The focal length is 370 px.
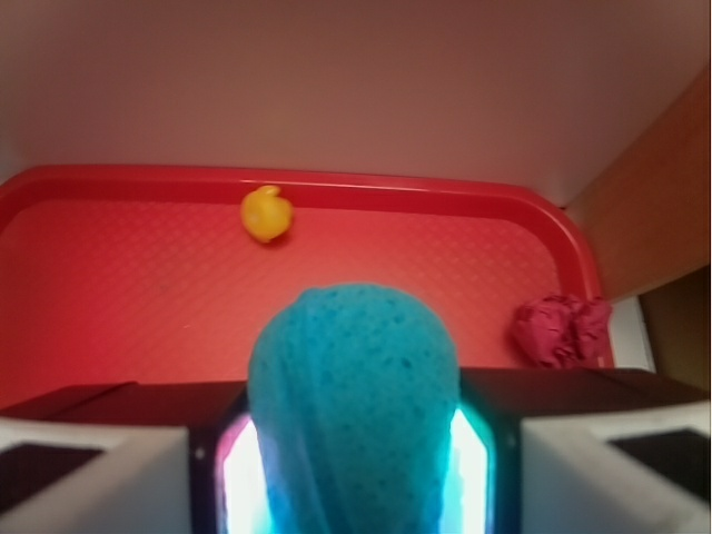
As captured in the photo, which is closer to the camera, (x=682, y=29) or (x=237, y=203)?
(x=682, y=29)

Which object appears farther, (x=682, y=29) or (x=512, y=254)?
(x=512, y=254)

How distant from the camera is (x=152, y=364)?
20.7 cm

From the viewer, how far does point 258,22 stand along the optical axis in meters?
0.156

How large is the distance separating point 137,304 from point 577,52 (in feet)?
0.877

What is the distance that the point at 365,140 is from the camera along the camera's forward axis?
0.711 ft

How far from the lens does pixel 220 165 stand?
240 millimetres

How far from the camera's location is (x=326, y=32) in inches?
6.26

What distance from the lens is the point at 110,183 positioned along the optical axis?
23.6 cm

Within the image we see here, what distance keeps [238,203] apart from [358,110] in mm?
99

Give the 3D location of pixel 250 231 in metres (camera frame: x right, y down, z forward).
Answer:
(-0.054, -0.025, 0.227)

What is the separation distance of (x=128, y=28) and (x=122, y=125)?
6.9 cm

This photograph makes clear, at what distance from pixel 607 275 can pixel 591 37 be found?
0.133 m

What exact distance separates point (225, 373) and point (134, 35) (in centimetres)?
17.8

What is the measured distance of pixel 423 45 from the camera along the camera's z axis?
6.33 inches

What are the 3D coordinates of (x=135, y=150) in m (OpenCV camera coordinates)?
(-0.132, -0.079, 0.232)

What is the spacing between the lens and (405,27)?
0.505ft

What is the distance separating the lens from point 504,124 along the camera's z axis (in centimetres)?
19.7

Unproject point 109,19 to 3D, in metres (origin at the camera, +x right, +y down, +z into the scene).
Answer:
(-0.104, -0.116, 0.154)

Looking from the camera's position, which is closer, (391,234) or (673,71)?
(673,71)
